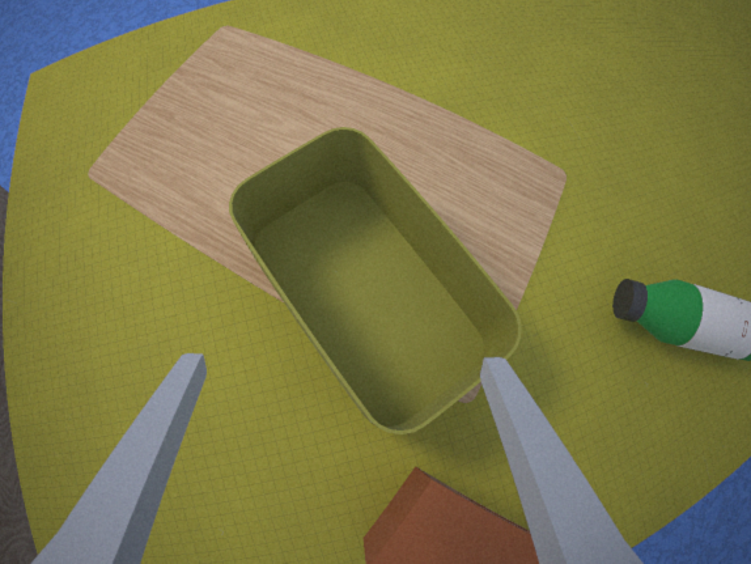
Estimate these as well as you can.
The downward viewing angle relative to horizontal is 73°.
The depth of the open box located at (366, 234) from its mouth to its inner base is 6.7 centimeters.
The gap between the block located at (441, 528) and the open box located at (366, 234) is 2.9 centimeters.
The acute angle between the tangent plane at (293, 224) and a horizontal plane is 0°.
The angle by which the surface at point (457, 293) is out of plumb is 1°.
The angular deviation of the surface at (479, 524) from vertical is 90°.
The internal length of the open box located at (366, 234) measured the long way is 17.1 centimeters.
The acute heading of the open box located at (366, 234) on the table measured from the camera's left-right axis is 53°.
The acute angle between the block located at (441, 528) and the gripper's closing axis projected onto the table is 34°.
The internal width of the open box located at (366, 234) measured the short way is 9.6 centimeters.
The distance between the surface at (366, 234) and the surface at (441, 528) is 20.3 centimeters.
